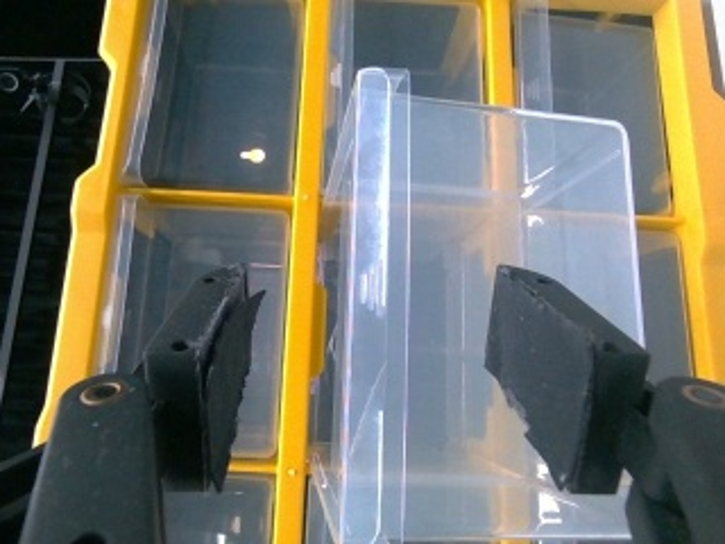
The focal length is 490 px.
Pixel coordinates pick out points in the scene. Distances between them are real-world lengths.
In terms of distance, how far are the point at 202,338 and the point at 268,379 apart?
0.514ft

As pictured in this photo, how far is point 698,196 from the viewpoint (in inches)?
9.68

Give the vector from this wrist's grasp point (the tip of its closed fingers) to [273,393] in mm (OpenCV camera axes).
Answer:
(-43, 48, 109)

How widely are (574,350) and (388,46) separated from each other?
8.85 inches

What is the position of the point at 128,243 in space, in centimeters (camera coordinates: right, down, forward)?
(-10.8, -1.3, 21.9)

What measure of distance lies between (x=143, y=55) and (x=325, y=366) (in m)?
0.176

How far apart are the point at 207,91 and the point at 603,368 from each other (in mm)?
235

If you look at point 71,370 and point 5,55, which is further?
point 5,55

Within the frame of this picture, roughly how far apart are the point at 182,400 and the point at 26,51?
7.728ft

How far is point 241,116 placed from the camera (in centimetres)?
24.8

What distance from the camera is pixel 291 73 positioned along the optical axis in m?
0.255

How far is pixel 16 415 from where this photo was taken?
1750 millimetres

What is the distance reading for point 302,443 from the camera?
0.690 feet

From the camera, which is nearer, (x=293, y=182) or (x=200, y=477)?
(x=200, y=477)

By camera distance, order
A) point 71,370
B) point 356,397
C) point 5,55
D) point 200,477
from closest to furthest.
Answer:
point 200,477
point 356,397
point 71,370
point 5,55

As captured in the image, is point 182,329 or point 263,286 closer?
point 182,329

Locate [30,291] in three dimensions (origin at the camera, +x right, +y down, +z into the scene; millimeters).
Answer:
(-1282, 74, 1805)

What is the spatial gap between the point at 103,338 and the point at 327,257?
0.105m

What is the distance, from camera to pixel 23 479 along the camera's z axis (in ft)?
0.209

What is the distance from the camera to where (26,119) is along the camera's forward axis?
188.3 cm

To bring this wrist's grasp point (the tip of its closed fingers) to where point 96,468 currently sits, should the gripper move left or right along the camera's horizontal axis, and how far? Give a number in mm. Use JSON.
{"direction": "left", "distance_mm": 32}

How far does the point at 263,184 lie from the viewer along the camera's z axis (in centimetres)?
23.9

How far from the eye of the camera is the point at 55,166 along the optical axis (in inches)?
73.49

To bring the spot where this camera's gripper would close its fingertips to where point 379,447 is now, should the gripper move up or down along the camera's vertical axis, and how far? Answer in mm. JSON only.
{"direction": "down", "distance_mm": 33}

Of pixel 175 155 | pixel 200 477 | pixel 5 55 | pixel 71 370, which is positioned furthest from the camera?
pixel 5 55

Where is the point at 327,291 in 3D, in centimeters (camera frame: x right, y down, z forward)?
(-1.7, 0.9, 22.8)

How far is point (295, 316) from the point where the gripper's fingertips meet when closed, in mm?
112
